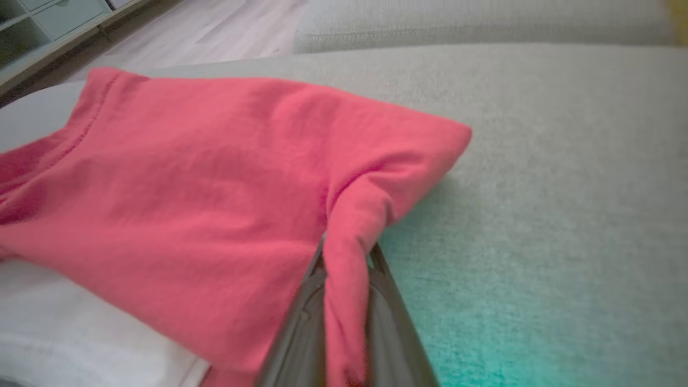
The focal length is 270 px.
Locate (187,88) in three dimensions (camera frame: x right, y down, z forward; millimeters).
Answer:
(-78, -62, 129)

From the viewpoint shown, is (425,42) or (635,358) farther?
(425,42)

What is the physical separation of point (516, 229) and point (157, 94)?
182 millimetres

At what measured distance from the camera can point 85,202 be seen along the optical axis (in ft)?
0.341

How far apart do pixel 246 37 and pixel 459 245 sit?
5.485 ft

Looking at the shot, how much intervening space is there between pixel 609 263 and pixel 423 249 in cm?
6.8

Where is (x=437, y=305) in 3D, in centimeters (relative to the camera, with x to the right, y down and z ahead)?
(3.3, 3.3, 9.5)

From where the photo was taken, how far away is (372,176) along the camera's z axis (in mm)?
87

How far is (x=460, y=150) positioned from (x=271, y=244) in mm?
78

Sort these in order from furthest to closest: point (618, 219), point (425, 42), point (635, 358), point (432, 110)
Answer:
1. point (425, 42)
2. point (432, 110)
3. point (618, 219)
4. point (635, 358)

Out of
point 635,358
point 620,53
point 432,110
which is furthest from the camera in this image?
point 620,53

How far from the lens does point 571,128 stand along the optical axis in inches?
5.40

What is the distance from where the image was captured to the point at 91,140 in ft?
0.415

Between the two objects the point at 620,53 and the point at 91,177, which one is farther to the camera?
the point at 620,53

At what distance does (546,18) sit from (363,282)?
0.441 metres

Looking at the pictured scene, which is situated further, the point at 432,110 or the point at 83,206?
the point at 432,110

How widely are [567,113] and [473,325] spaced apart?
0.138 metres

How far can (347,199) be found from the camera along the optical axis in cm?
8.4

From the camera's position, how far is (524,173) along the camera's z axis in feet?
0.402

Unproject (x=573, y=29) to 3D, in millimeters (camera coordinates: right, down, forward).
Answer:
(287, -232, 314)

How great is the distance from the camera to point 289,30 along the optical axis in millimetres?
1330

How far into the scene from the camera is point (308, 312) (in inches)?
2.61

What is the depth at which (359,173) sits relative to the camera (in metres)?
0.091
